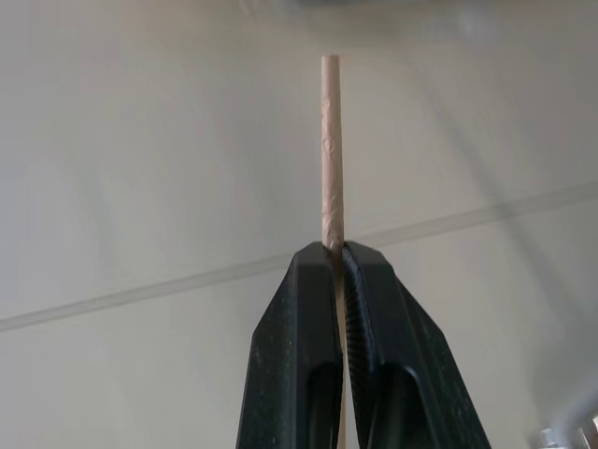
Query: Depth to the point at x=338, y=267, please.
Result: 0.095 metres
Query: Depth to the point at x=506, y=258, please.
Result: 0.235 metres
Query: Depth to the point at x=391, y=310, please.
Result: 0.068 metres
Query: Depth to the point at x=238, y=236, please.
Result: 0.214 metres
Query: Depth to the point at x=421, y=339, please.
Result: 0.066 metres
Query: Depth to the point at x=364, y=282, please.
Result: 0.075 metres
